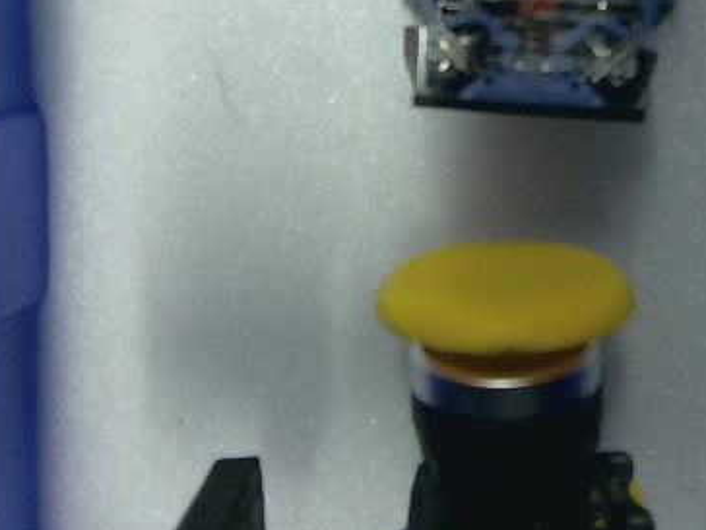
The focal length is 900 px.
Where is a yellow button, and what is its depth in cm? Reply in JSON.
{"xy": [499, 296], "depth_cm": 13.5}
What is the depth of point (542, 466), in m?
0.131
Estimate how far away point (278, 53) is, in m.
0.154
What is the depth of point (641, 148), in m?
0.155
